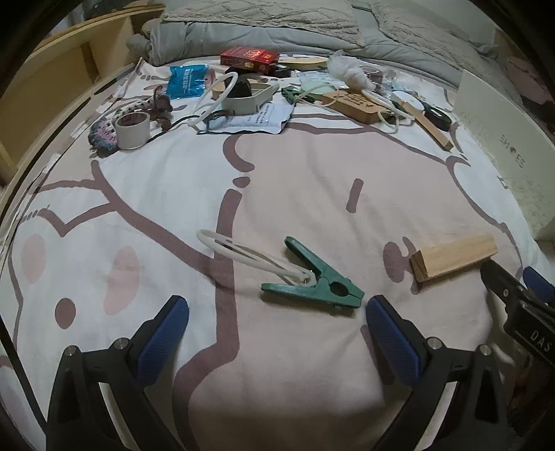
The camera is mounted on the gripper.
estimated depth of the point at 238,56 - 25.1 cm
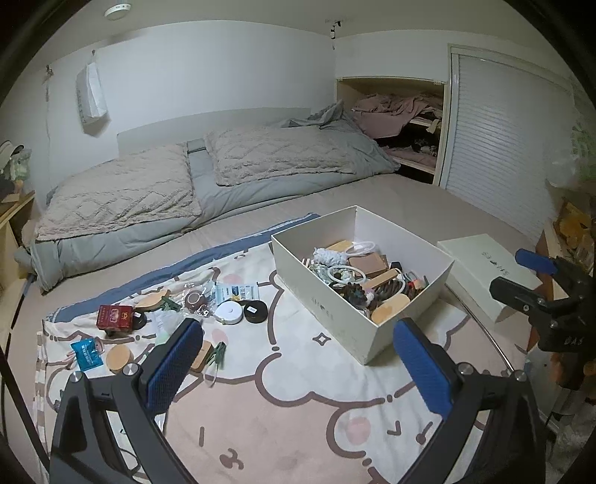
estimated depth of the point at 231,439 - 24.0 cm
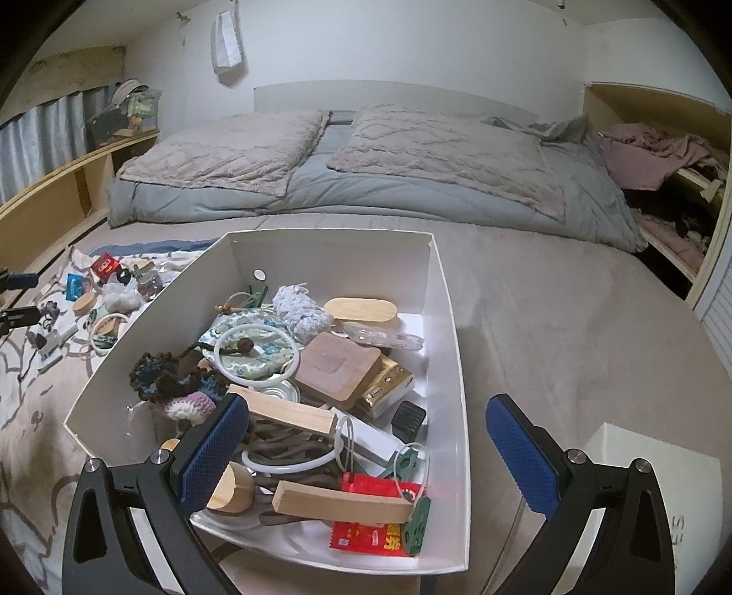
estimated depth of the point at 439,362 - 21.7 cm
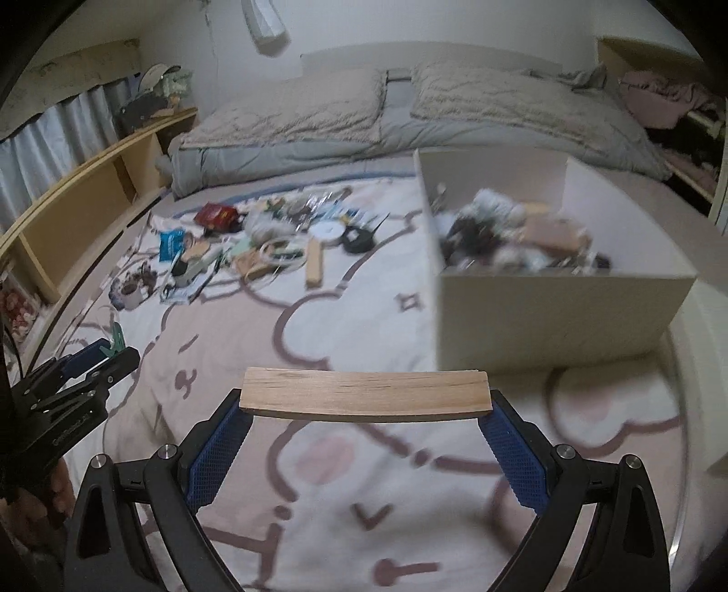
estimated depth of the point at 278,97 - 75.1 cm
